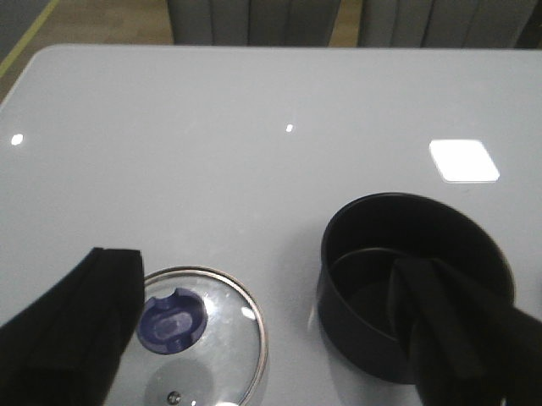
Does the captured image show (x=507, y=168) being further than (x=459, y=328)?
Yes

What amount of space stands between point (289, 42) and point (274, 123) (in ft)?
2.227

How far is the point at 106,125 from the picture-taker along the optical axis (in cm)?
62.9

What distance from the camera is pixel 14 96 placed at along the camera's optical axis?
0.667 meters

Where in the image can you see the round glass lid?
(196, 334)

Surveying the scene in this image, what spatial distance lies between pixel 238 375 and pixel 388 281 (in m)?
0.187

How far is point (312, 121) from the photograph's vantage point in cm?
66.5

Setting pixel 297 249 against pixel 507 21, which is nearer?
pixel 297 249

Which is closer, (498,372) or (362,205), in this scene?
(498,372)

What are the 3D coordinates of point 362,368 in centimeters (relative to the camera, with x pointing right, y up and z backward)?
(8.2, -16.7, -38.0)

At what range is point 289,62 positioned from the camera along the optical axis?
31.12 inches

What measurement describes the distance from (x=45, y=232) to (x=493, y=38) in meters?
1.246

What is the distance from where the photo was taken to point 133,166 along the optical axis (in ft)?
1.869

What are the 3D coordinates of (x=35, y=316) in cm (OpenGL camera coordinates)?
(-4.6, -2.6, -8.2)

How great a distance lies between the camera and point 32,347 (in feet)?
0.245

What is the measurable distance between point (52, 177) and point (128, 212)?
0.124 m

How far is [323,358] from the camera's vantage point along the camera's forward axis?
0.394m

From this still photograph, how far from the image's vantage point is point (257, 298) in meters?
0.436
